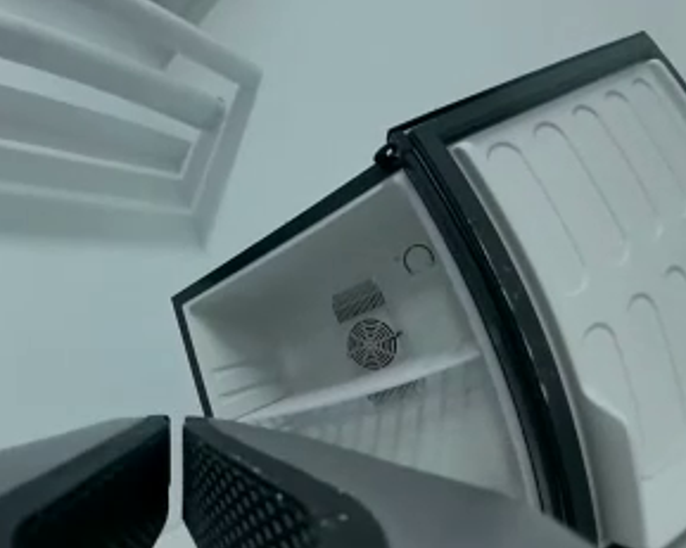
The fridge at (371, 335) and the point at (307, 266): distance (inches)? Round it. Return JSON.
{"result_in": 6}

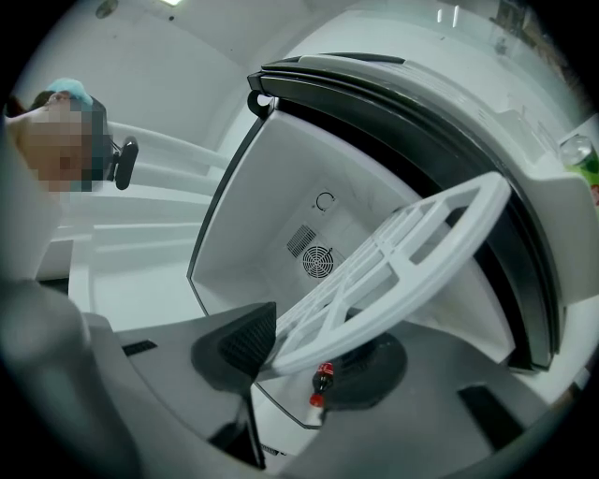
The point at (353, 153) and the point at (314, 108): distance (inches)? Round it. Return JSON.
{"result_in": 2}

